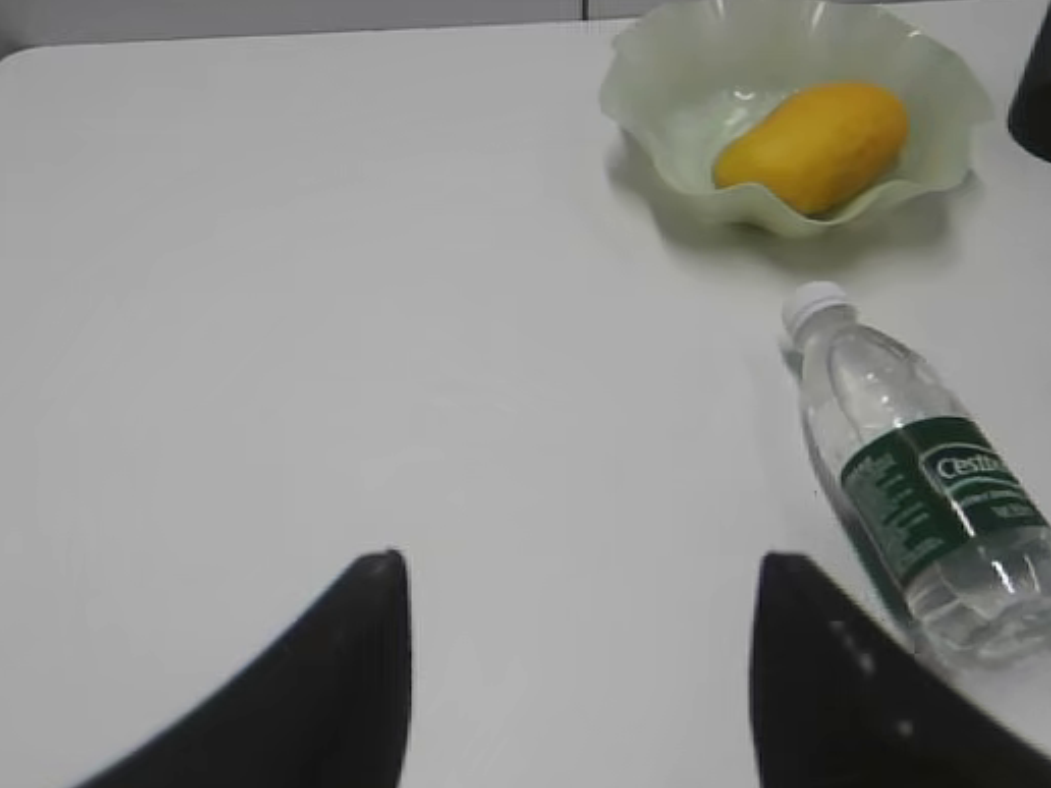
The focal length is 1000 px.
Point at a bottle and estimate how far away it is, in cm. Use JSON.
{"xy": [988, 577], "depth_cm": 35.1}
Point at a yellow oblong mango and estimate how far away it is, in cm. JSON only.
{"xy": [838, 133], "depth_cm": 52.9}
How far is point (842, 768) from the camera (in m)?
0.087
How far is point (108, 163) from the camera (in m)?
0.586
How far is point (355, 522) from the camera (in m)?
0.416
